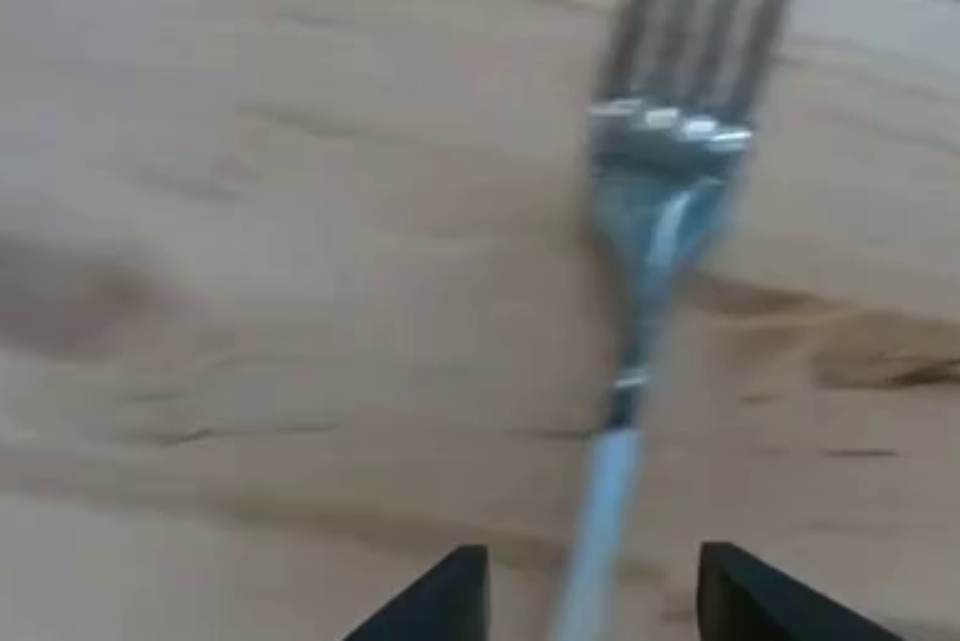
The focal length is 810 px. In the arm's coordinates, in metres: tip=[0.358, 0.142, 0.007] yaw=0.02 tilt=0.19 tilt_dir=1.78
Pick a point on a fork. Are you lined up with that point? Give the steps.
Fork: at (686, 70)
Going straight down, the gripper lands at: (596, 544)
Gap right in the picture ≈ 0.011 m
Gap up in the picture ≈ 0.070 m
Picture right, in the arm's axes = (cos(yaw), sin(yaw)) = (cos(0.02), sin(0.02)) = (1.000, 0.020)
Picture up, in the arm's axes = (-sin(yaw), cos(yaw)) = (-0.020, 1.000)
Move = gap right · picture right + gap up · picture up = 0.011 · (1.000, 0.020) + 0.070 · (-0.020, 1.000) = (0.010, 0.070) m
New position = tip + move = (0.358, 0.142) + (0.010, 0.070) = (0.368, 0.212) m
Length of the move = √(0.010² + 0.070²) = 0.071 m
Lined up (within 0.02 m)? 0.071 ≥ 0.02, so no
